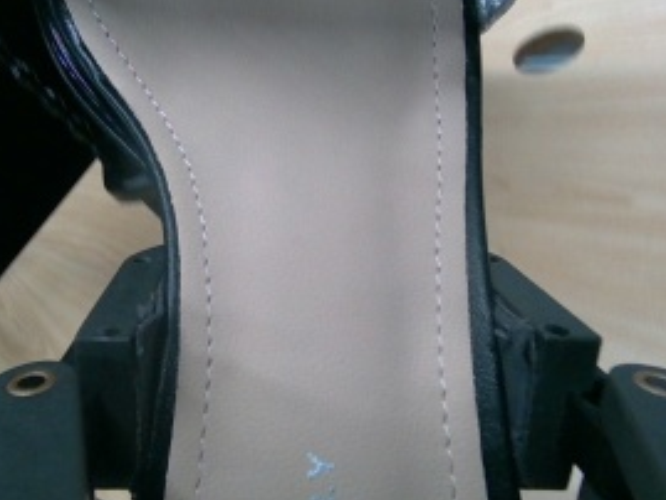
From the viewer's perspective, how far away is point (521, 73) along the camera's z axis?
43.3cm

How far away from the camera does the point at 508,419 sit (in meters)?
0.074

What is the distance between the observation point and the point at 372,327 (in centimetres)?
7.8

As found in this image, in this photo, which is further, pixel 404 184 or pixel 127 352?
pixel 404 184

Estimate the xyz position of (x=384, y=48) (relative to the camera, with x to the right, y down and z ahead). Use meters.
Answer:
(0.008, -0.032, 0.087)

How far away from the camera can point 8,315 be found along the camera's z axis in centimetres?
59.8

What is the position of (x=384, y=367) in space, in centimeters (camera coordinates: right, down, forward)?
(0.7, 1.6, 7.5)

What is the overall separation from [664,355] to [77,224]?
605 mm

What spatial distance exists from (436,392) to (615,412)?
20mm

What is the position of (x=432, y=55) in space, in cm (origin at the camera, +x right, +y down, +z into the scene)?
(1.5, -3.1, 8.8)

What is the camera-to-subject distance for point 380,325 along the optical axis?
78 mm

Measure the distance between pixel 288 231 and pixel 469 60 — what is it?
4.0 cm

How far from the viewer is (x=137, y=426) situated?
6.6 cm

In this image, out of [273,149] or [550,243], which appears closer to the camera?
[273,149]

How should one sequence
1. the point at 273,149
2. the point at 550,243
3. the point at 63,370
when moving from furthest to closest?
the point at 550,243, the point at 273,149, the point at 63,370

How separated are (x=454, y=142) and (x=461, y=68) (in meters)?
0.012

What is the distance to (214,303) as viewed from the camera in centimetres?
7.7

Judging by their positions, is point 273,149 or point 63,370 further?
point 273,149

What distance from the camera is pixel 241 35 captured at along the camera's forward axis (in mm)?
84

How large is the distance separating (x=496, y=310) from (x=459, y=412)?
16 millimetres

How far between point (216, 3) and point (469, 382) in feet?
0.222

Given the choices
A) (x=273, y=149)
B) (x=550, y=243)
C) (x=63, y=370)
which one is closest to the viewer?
(x=63, y=370)

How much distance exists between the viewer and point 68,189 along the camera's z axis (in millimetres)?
703
